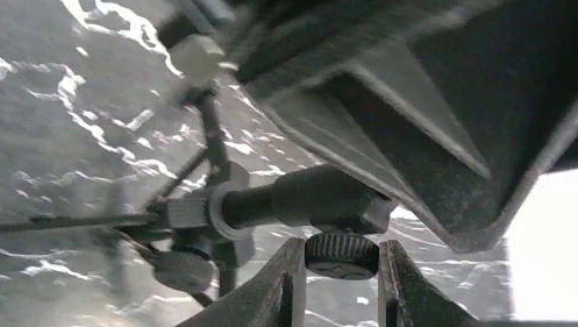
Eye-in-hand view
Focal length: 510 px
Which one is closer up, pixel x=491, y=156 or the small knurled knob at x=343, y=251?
Pixel x=491, y=156 is closest.

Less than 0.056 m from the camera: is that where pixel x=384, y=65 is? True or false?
false

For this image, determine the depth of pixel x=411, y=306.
Maybe 8.8 cm.

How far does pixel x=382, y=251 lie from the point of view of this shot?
It's 12.4 cm away.

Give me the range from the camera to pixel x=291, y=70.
The depth is 8.5 cm.

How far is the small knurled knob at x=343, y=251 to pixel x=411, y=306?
They're about 4.7 cm apart.

